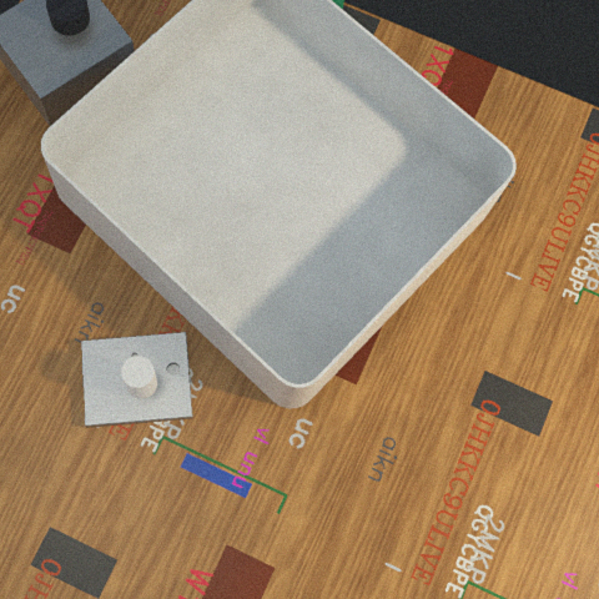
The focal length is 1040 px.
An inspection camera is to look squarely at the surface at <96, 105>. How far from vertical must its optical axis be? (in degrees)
90°
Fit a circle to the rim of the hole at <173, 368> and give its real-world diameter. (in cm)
1.0 centimeters
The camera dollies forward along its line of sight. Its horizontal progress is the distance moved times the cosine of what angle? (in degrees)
73°
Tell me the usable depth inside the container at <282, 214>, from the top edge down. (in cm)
7.7 centimeters
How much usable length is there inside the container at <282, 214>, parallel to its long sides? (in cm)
26.7 centimeters
